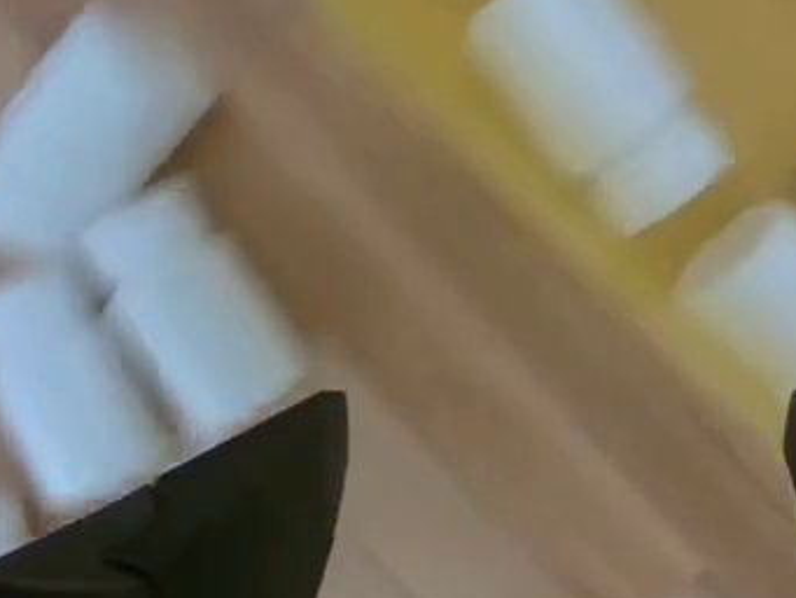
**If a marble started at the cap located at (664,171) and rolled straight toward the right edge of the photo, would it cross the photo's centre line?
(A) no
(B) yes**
(A)

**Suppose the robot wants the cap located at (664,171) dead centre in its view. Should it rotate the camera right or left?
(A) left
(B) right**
(B)

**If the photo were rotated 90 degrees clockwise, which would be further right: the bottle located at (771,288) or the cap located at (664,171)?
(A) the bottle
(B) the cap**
(B)

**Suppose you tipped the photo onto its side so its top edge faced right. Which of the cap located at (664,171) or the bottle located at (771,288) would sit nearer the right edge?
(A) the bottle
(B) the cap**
(B)

